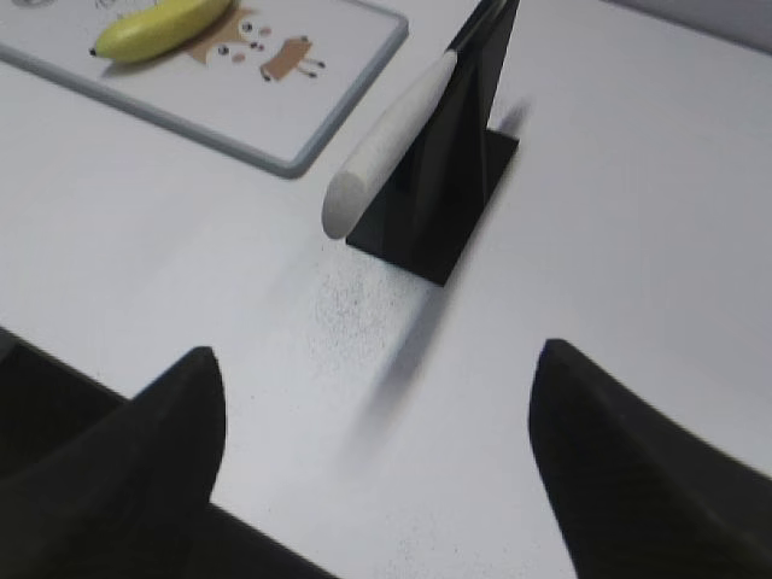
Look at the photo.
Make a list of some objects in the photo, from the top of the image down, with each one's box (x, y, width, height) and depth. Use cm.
1. white cutting board: [0, 0, 408, 177]; 49.7 cm
2. yellow banana: [90, 0, 142, 63]; 48.4 cm
3. black metal stand: [346, 1, 173, 284]; 39.5 cm

